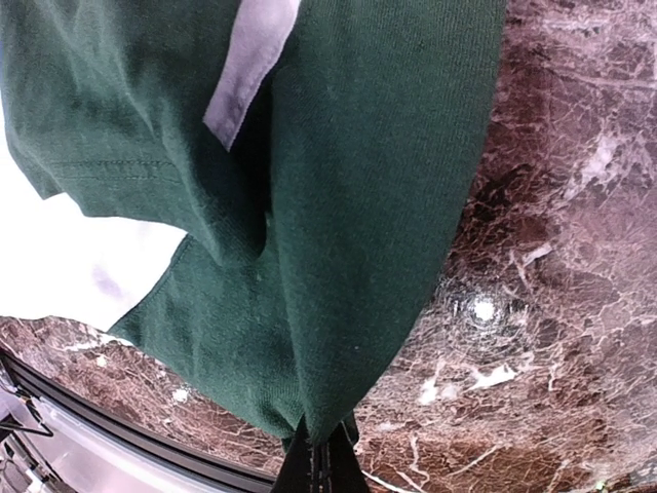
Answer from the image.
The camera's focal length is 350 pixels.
Compare the depth of the point at column 575, row 36 and the point at column 46, row 420; which is closer to the camera? the point at column 575, row 36
What depth does the camera see the point at column 356, row 122 at? (in inches) 3.7 inches
What's the range from the camera to the point at column 169, row 296? (in inches) 5.9 inches
